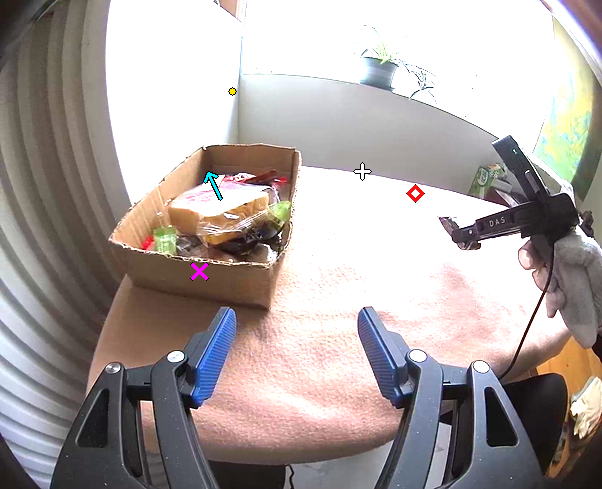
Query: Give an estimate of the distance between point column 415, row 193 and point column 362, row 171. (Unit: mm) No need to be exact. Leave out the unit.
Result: 499
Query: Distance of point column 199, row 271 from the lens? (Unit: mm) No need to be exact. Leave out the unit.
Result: 163
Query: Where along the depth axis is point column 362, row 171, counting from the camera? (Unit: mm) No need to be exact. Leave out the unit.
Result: 871
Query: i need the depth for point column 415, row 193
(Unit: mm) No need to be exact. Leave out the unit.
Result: 415
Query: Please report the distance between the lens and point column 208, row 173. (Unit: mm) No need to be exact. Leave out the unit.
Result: 369
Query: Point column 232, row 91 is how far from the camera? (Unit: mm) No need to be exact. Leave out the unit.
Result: 583
